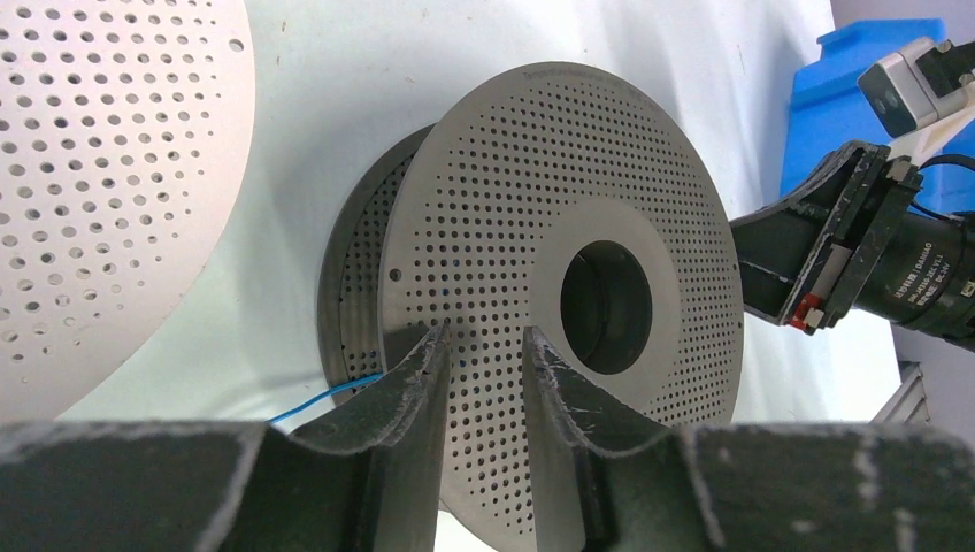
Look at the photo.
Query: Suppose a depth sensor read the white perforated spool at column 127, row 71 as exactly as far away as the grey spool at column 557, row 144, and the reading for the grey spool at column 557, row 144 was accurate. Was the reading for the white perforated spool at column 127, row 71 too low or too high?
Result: Too high
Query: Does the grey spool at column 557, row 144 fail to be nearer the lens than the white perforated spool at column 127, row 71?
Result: Yes
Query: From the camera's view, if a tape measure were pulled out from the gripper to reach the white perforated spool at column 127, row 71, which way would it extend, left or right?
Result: Left
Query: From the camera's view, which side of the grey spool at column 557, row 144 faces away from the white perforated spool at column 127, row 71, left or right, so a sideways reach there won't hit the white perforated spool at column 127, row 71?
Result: Right
